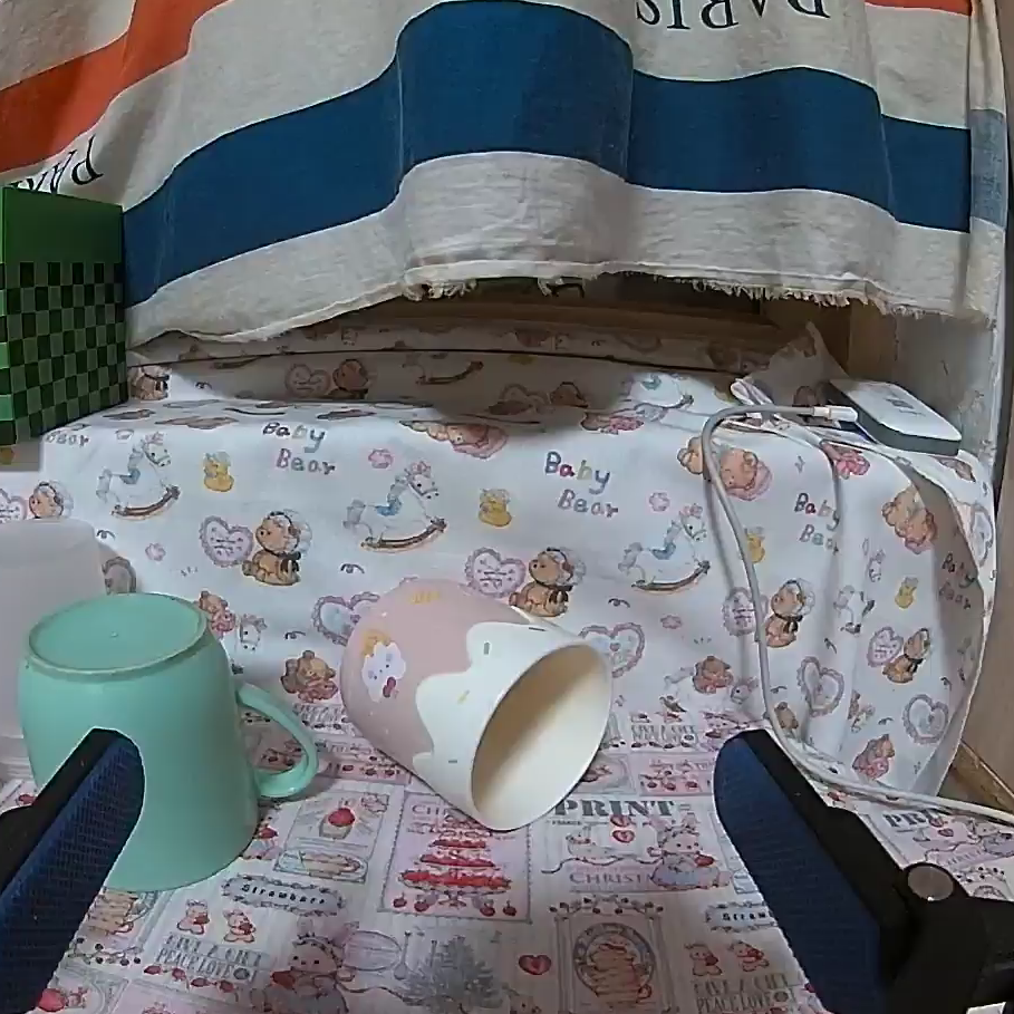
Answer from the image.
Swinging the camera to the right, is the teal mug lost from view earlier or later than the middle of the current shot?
earlier

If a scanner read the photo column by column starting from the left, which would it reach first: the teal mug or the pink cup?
the teal mug

